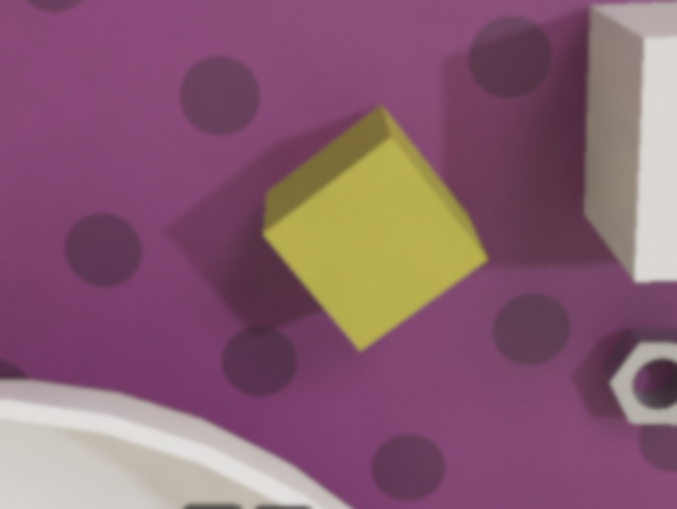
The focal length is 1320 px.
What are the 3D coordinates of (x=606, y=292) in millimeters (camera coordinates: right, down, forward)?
(50, 7, 253)

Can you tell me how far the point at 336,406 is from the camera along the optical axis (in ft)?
0.847

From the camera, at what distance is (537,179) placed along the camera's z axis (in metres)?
0.245

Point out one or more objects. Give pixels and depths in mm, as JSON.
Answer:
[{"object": "nut", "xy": [673, 392], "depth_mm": 255}, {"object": "block", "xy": [370, 227], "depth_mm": 219}]

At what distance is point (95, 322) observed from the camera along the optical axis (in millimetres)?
251

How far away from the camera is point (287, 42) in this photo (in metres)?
0.236

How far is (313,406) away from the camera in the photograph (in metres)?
0.258

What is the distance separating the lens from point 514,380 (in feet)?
0.845

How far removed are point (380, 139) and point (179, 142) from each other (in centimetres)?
4.3

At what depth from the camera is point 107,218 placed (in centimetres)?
24.5

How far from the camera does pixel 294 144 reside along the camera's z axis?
0.793 ft

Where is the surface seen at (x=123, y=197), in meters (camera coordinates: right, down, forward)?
(-0.040, -0.011, 0.244)
